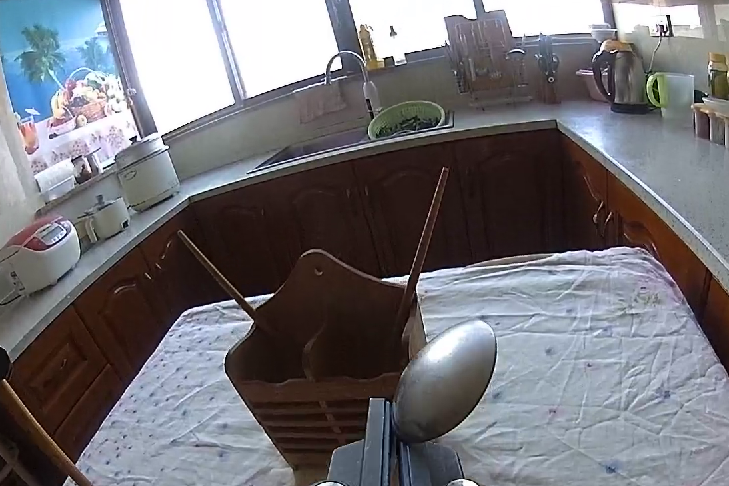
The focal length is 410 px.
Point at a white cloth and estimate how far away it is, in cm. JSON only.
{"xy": [610, 411], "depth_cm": 32.7}
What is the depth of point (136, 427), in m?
0.46
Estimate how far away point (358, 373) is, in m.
0.32
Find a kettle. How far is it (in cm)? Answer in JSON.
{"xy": [618, 65], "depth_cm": 104.4}
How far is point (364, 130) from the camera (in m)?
1.70
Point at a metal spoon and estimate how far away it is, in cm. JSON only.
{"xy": [444, 383], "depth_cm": 9.6}
